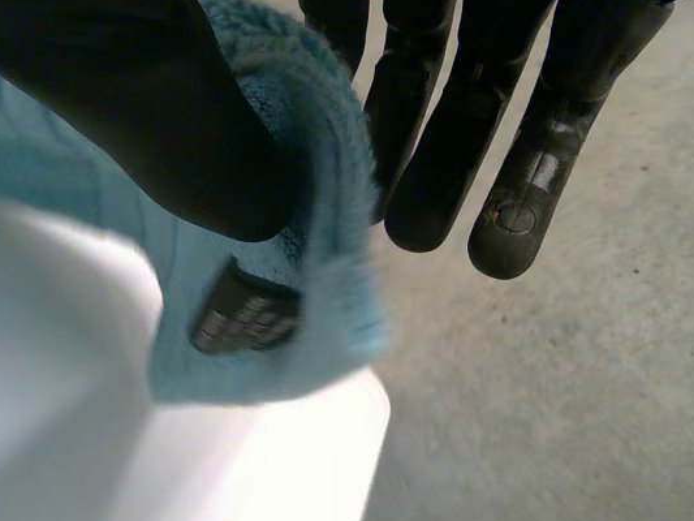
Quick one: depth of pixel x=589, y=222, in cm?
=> approx. 65.9 cm
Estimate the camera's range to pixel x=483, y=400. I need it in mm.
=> approx. 761 mm
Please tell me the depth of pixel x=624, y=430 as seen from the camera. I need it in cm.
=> approx. 72.2 cm
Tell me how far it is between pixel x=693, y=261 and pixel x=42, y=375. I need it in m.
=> approx. 0.717 m
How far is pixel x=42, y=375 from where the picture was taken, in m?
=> approx. 0.371 m
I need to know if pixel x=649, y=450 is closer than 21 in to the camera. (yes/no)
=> no
